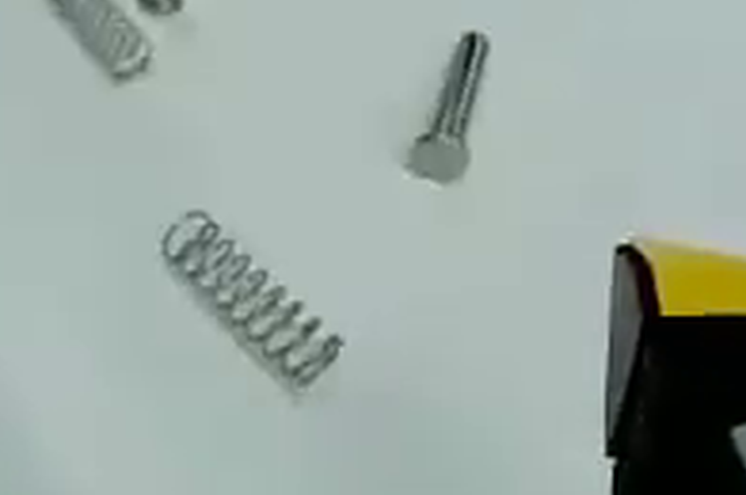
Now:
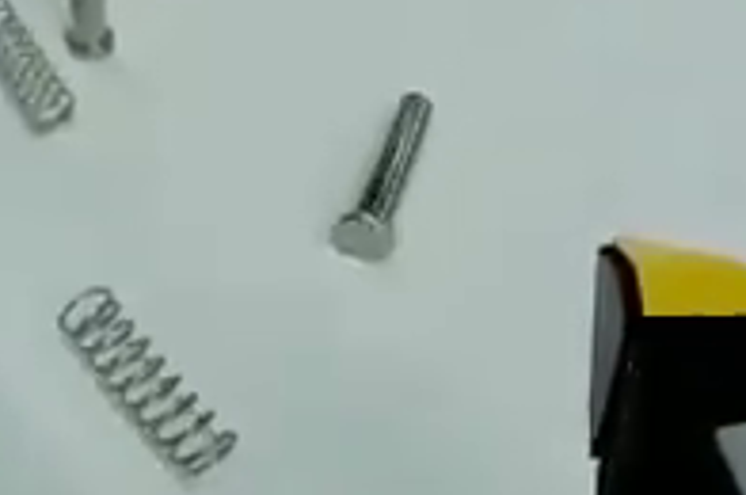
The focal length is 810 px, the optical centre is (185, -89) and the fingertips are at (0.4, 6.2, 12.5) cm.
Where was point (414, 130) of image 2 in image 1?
[475, 64]
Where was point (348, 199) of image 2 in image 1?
[418, 125]
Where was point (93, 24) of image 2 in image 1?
out of view
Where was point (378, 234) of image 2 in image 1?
[453, 150]
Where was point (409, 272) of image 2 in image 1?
[477, 190]
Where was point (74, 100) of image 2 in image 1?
[151, 50]
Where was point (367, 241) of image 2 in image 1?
[441, 160]
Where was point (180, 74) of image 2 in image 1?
[247, 26]
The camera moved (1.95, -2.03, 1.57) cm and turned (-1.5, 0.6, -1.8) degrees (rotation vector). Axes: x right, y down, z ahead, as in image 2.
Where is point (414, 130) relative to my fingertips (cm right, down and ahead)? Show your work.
In image 1: (475, 64)
Lens distortion: noticeable, but triangulation still works here
Without the rotation = (475, 64) rotated by (1.5, -0.6, 1.8) degrees = (460, 50)
Disparity in y = 50 - 130 = -80 px
Pixels from centre = 50 - (-89) = 139 px
Depth = (focal length × move down - pixels from centre × move ahead) / disparity = (810 × (-2.03) - 139 × 1.57) / (-80) = (-1644.3 - 218.23) / (-80) = -1862.53 / (-80) = 23.3 cm
Right of the camera ≈ 6.9 cm
Down from the camera ≈ 6.6 cm
From the fingertips = (right, down, depth) - fingertips = (6.9, 6.6, 23.3) - (0.4, 6.2, 12.5) = (6.5, 0.4, 10.8) cm
Between the fingers? no
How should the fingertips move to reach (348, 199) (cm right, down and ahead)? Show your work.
In image 1: (418, 125)
Lens distortion: noticeable, but triangulation still works here
Without the rotation = (418, 125) rotated by (1.5, -0.6, 1.8) degrees = (401, 109)
Disparity in y = 109 - 199 = -90 px
Pixels from centre = 109 - (-89) = 198 px
Depth = (focal length × move down - pixels from centre × move ahead) / disparity = (810 × (-2.03) - 198 × 1.57) / (-90) = (-1644.3 - 310.86) / (-90) = -1955.16 / (-90) = 21.7 cm
Right of the camera ≈ 4.6 cm
Down from the camera ≈ 8.2 cm
From the fingertips = (right, down, depth) - fingertips = (4.6, 8.2, 21.7) - (0.4, 6.2, 12.5) = (4.2, 2.0, 9.2) cm
Between the fingers? no
